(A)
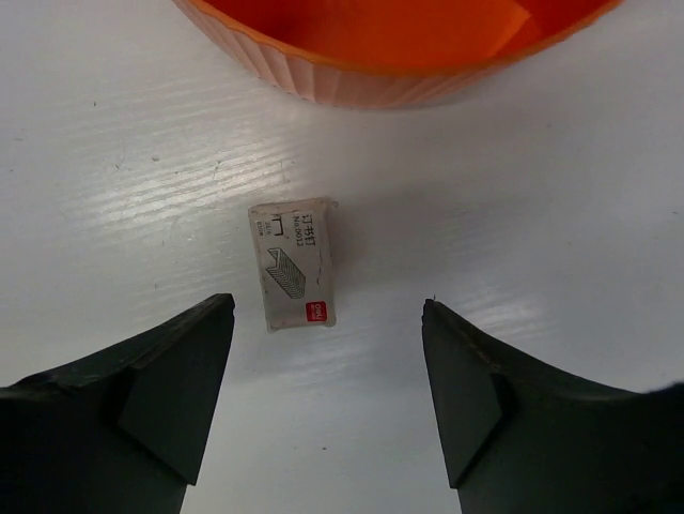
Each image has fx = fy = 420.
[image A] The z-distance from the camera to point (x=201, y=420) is 11.9 centimeters.
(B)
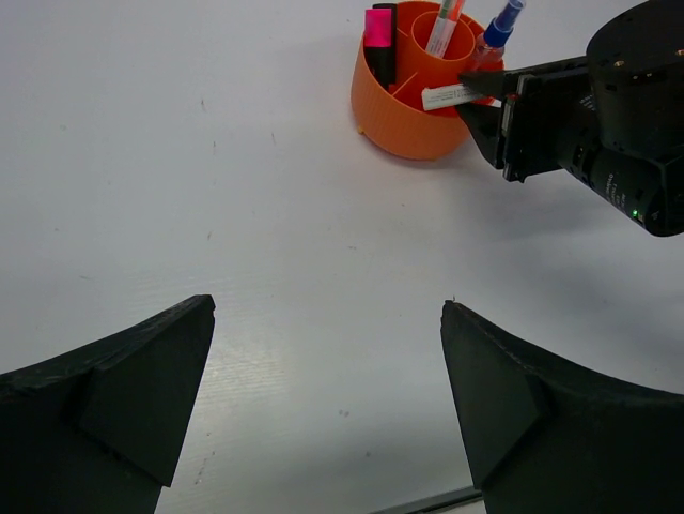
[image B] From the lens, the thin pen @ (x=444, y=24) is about 38.7 centimeters away.
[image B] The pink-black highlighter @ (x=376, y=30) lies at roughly 38.9 centimeters from the camera.
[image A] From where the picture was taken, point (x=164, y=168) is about 17.6 centimeters away.
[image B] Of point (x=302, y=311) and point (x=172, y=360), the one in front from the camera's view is point (x=172, y=360).
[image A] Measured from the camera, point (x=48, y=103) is 16.8 centimeters away.
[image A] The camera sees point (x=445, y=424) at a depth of 11.5 centimeters.
